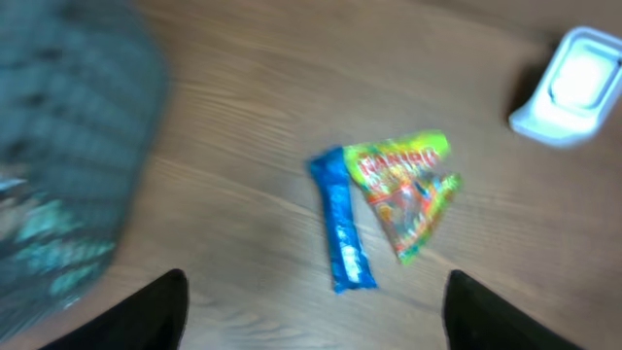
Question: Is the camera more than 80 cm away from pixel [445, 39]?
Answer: No

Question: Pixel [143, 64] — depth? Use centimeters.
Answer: 35.6 cm

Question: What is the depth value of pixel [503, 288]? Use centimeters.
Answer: 44.8 cm

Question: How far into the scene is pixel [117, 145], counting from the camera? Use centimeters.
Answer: 34.8 cm

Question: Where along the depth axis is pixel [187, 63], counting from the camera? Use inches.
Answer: 18.7 in

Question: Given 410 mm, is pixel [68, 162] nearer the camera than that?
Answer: Yes

